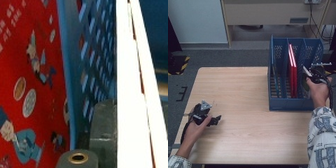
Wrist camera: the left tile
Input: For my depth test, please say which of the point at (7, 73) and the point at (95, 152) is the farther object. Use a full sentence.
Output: Out of the point at (7, 73) and the point at (95, 152), the one further from the camera is the point at (7, 73).
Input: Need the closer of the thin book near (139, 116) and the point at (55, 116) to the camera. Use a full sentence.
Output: Of the thin book near (139, 116) and the point at (55, 116), the shallower in depth is the thin book near (139, 116).
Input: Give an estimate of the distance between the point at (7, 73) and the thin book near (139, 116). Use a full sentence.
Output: The actual distance between the point at (7, 73) and the thin book near (139, 116) is close to 72mm.
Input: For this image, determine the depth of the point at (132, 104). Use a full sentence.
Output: The distance from the camera to the point at (132, 104) comes out to 86mm.
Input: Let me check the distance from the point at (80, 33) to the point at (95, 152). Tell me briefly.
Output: Straight-line distance, the point at (80, 33) to the point at (95, 152): 56mm.
